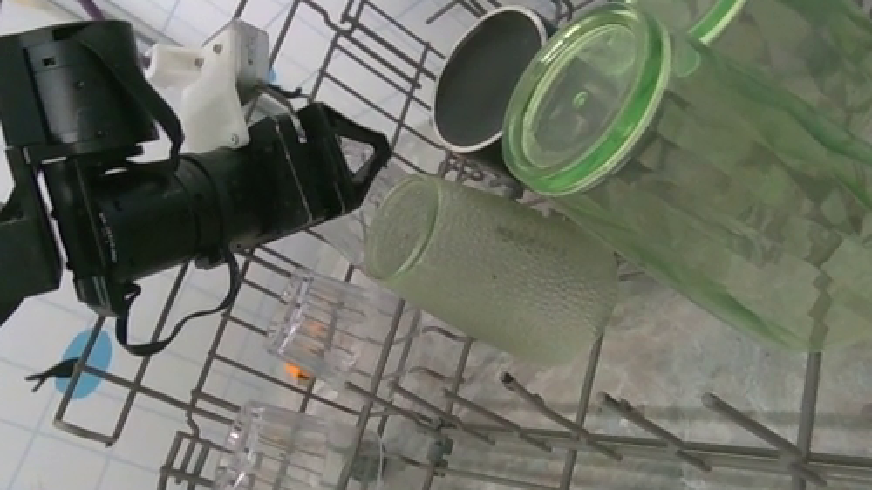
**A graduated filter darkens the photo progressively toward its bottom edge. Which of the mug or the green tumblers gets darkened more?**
the green tumblers

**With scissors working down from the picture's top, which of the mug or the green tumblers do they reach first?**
the mug

